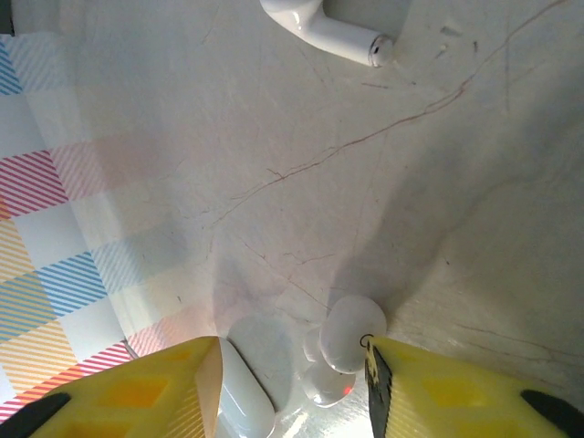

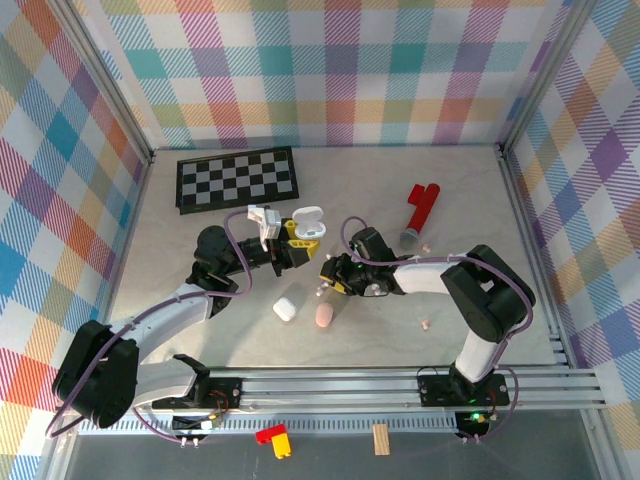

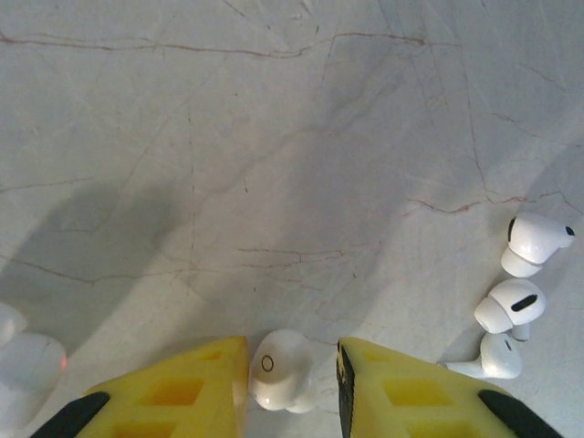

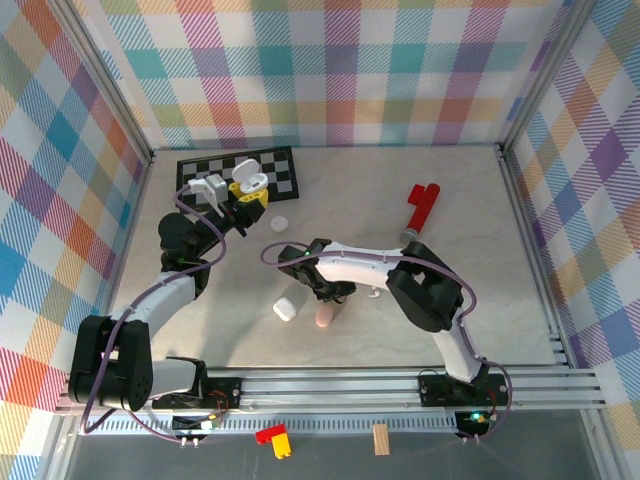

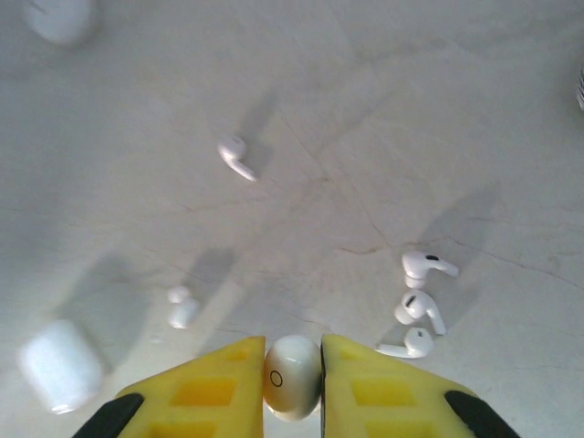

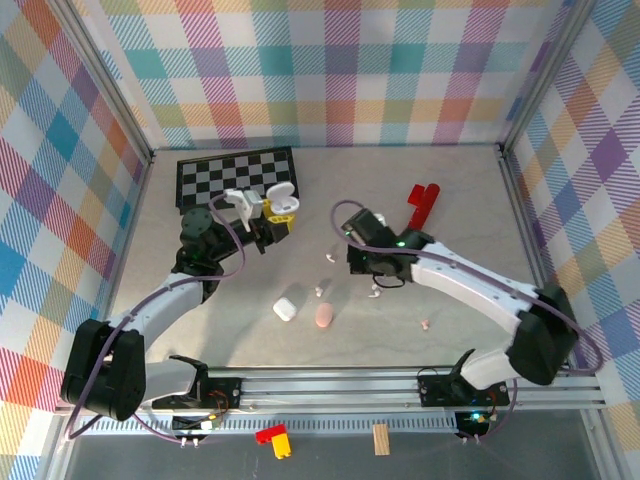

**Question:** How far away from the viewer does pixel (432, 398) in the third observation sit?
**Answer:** 6.8 cm.

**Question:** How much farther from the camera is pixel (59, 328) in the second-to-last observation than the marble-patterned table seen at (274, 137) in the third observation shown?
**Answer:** 15.7 cm.

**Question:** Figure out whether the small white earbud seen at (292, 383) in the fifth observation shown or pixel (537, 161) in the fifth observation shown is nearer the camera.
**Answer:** The small white earbud seen at (292, 383) in the fifth observation shown.

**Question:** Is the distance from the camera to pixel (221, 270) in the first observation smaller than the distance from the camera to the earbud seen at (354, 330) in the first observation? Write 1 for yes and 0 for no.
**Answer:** 0

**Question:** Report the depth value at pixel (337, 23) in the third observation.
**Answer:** 8.9 cm.

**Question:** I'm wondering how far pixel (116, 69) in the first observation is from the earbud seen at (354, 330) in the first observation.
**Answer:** 18.3 cm.

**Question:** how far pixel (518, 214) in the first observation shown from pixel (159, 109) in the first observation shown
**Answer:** 15.3 cm.

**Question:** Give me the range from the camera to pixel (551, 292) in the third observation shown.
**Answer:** 14.6 cm.

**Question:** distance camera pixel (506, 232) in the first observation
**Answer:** 6.7 cm.

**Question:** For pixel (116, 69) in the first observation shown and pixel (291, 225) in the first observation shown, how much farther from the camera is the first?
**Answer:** 7.2 cm.

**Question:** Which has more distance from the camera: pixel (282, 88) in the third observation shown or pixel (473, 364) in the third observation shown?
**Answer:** Pixel (473, 364) in the third observation shown.

